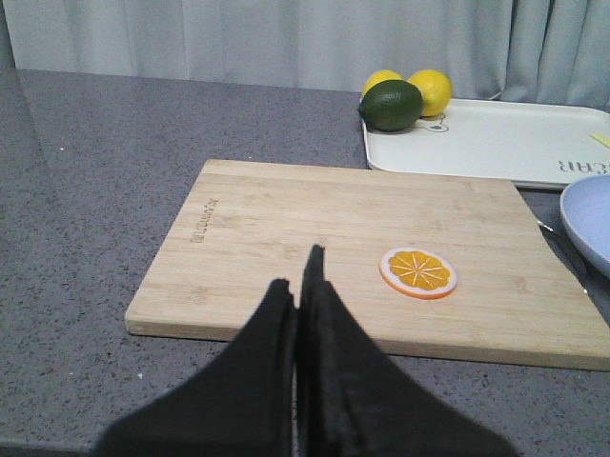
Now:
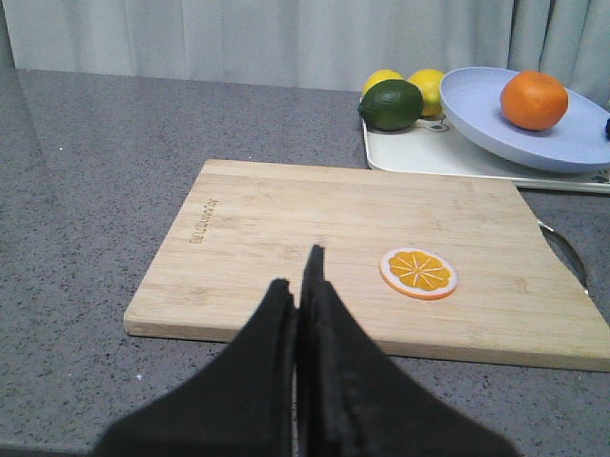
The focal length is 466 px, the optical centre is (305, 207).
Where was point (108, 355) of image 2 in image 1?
[109, 354]
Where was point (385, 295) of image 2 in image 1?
[385, 294]
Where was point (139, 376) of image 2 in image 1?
[140, 375]
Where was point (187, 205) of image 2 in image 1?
[187, 204]
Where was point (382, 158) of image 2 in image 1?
[382, 158]
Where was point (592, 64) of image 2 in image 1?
[591, 64]
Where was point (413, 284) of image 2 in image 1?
[412, 283]
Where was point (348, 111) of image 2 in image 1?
[348, 112]
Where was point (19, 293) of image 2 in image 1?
[20, 293]
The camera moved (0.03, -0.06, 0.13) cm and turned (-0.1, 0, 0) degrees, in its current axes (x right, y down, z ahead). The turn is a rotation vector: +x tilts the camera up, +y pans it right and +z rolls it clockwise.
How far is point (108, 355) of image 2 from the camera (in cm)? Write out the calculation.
In image 1: (109, 354)
Lens distortion: small
Without the rotation = (109, 354) rotated by (0.1, 0, 0) degrees = (109, 353)
Parallax in y = 353 - 355 = -2 px, too small to triangulate
Depth ≈ 30.1 cm
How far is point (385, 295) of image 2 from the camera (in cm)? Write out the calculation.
In image 1: (385, 294)
Lens distortion: small
Without the rotation = (385, 294) rotated by (0.1, 0, 0) degrees = (385, 293)
Parallax in y = 293 - 295 = -2 px, too small to triangulate
Depth ≈ 33.8 cm
